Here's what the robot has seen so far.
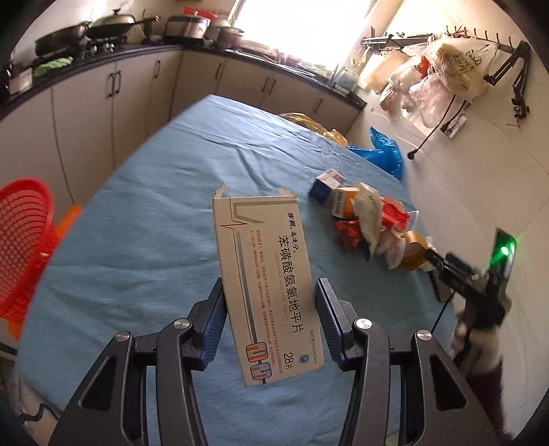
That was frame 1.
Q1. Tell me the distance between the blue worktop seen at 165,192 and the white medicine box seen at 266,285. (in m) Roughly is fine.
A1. Straight-line distance, the blue worktop seen at 165,192 to the white medicine box seen at 266,285: 0.20 meters.

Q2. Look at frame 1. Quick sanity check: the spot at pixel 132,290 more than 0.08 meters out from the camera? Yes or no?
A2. yes

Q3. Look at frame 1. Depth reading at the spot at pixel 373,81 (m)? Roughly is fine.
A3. The spot at pixel 373,81 lies at roughly 1.07 meters from the camera.

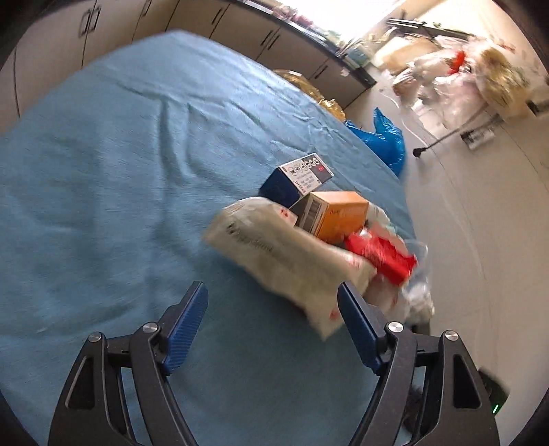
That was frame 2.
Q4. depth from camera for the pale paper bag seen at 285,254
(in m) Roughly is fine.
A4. The pale paper bag seen at 285,254 sits 0.14 meters from the camera.

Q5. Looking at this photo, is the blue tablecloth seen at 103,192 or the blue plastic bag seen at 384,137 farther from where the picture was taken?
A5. From the camera's viewpoint, the farther of the blue tablecloth seen at 103,192 and the blue plastic bag seen at 384,137 is the blue plastic bag.

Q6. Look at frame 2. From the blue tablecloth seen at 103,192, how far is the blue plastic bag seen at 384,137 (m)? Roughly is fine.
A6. distance from the blue tablecloth seen at 103,192 to the blue plastic bag seen at 384,137 is roughly 0.90 meters

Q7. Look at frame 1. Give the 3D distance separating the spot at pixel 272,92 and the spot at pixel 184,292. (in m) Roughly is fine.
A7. The 3D distance between the spot at pixel 272,92 and the spot at pixel 184,292 comes to 1.55 meters.

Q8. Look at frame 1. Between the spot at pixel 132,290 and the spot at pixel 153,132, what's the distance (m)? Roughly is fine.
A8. The distance separating the spot at pixel 132,290 and the spot at pixel 153,132 is roughly 1.62 meters.

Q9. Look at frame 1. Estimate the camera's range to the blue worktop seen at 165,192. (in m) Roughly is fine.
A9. The scene depth at the blue worktop seen at 165,192 is 0.23 meters.

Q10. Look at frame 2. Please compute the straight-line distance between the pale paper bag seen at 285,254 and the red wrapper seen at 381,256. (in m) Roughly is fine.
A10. The direct distance between the pale paper bag seen at 285,254 and the red wrapper seen at 381,256 works out to 0.10 meters.

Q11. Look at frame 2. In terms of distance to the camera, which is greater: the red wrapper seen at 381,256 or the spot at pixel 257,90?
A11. Of the red wrapper seen at 381,256 and the spot at pixel 257,90, the camera is farther from the spot at pixel 257,90.

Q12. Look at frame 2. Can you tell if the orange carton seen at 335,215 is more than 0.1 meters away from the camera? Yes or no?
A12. yes

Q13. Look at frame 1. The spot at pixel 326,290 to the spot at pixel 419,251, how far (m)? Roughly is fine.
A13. Measured point to point, the spot at pixel 326,290 and the spot at pixel 419,251 are 0.30 meters apart.

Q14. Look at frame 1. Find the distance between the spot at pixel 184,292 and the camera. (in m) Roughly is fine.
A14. Looking through the camera, the spot at pixel 184,292 is about 0.17 meters away.

